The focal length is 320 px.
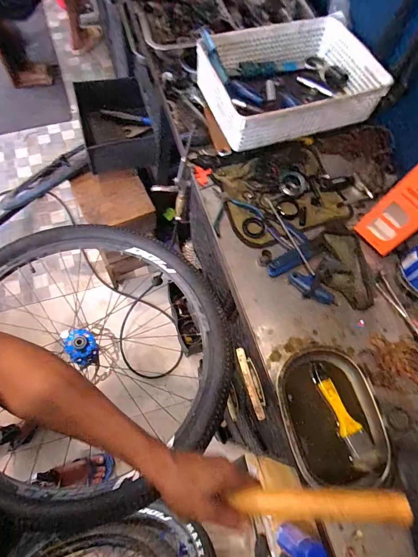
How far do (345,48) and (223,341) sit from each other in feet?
2.231

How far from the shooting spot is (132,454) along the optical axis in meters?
0.350

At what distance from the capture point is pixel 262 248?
637 millimetres

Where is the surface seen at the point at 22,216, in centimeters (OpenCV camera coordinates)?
(-93.3, -29.7, 155.4)

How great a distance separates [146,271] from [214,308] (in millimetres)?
772

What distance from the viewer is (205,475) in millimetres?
347

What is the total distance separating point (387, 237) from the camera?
63.5 cm

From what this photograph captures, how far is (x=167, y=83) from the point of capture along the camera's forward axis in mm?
787

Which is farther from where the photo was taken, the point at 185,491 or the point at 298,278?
the point at 298,278

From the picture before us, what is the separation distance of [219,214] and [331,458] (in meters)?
0.474

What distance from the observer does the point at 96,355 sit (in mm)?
692

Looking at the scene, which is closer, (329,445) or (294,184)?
(329,445)

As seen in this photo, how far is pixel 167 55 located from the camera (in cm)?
74.7

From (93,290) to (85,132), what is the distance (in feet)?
2.233

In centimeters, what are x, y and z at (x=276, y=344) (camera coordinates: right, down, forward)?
(11.4, 11.9, 56.6)

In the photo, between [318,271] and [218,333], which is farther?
[218,333]

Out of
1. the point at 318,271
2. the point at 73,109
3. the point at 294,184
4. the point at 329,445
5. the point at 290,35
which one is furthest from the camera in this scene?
the point at 73,109

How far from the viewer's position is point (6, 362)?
0.336 meters

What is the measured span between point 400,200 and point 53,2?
89.27 inches

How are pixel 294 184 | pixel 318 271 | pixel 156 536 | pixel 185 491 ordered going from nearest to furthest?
pixel 185 491 → pixel 318 271 → pixel 294 184 → pixel 156 536

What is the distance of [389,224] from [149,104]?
2.956ft

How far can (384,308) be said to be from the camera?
601 millimetres

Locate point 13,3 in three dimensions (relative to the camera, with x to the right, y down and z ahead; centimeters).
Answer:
(-98.8, -136.3, 163.9)
